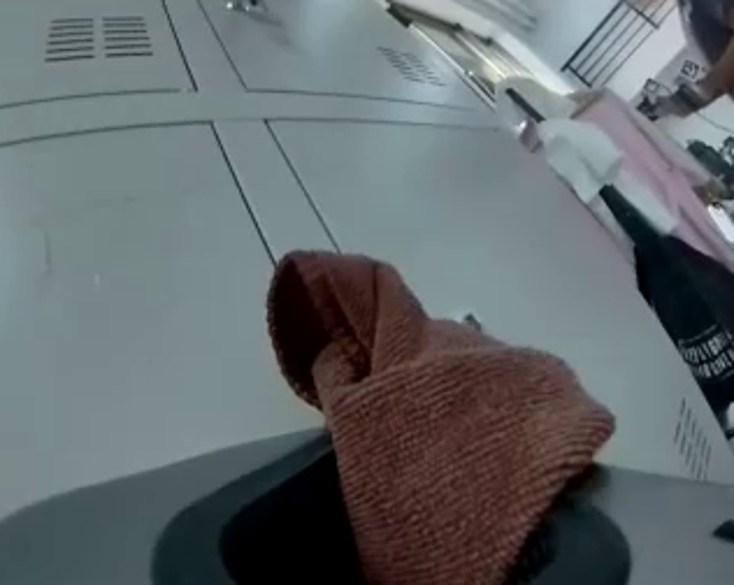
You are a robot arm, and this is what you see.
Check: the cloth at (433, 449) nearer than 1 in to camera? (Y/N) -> N
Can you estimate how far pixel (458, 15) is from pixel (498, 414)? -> 174.3 in
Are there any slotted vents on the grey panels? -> Yes, some of the panels have slotted vents.
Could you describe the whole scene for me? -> A reddish-brown ribbed cloth sits bunched up at the bottom center, over a dark gripper-like part. Behind it are pale grey metal panels with slotted vents, seen at a tilt. On the right there are pink, white and black fabrics, with a dark rack-like frame near the top.
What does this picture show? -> It shows a bunched reddish-brown cloth in front of pale grey panels that look like locker or cabinet doors.
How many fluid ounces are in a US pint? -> 16 fluid ounces
